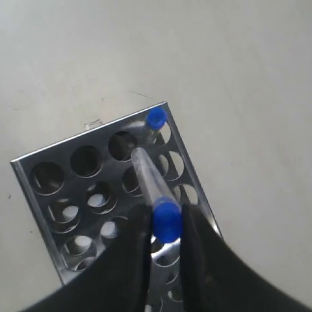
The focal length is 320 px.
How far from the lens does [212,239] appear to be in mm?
91

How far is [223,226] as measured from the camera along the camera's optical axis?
32.8 cm

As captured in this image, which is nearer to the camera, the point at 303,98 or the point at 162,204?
the point at 162,204

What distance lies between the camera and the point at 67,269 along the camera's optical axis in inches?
8.18

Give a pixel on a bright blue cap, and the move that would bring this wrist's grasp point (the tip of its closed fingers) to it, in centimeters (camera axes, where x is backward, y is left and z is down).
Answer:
(167, 222), offset (0.5, 0.0, -0.3)

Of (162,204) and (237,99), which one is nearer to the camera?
(162,204)

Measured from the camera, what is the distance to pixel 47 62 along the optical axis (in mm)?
292

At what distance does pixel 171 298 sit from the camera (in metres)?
0.22

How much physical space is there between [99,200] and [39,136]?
0.11 meters

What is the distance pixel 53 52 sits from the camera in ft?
0.96

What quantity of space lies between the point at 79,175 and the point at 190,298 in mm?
135

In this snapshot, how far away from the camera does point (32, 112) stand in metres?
0.29

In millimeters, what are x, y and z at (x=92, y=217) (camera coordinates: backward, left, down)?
(-211, 41, 40)

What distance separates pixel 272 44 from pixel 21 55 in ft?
0.86

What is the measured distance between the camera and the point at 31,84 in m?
0.29

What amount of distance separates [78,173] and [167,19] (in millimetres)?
199

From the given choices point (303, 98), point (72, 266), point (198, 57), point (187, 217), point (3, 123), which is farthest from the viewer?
point (303, 98)

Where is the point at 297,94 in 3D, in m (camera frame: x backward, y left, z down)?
(-0.359, -0.161, -0.071)
